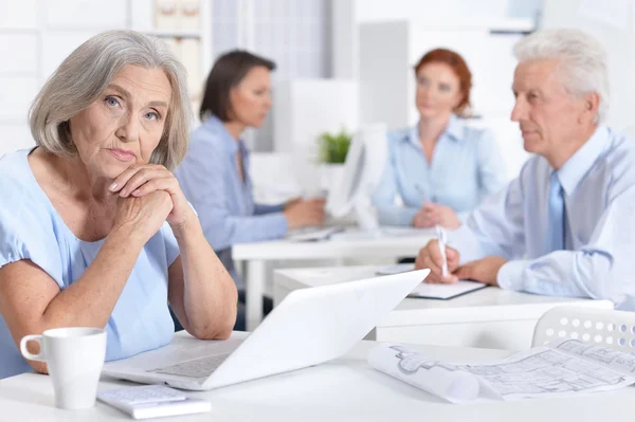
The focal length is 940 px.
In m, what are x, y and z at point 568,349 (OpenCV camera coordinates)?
(0.41, 0.23, 1.55)

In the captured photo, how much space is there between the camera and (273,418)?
1.21 metres

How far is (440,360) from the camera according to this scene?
1.51 m

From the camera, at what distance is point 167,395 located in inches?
49.5

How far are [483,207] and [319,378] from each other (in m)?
1.54

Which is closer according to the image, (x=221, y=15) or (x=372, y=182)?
(x=372, y=182)

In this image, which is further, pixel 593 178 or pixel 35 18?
pixel 35 18

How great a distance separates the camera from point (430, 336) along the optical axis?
2107 millimetres

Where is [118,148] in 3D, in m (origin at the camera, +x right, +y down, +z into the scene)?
(-0.36, -0.11, 1.71)

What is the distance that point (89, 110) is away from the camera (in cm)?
170

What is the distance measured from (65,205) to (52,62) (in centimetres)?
466

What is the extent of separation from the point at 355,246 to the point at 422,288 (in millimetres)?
927

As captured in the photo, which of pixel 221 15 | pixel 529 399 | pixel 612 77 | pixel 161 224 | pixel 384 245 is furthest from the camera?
pixel 221 15

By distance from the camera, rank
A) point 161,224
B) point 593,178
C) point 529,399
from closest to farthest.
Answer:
point 529,399 < point 161,224 < point 593,178

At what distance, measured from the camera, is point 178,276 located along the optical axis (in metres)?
1.85

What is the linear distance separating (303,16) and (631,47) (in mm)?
2588

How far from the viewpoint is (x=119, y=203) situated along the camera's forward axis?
166 cm

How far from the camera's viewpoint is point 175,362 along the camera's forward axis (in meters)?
1.53

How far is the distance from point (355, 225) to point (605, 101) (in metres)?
1.65

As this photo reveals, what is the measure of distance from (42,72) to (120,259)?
191 inches

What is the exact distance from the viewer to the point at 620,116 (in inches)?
220

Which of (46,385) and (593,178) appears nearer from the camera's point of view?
(46,385)

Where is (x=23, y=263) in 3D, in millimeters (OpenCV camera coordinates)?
(-484, 87, 1557)
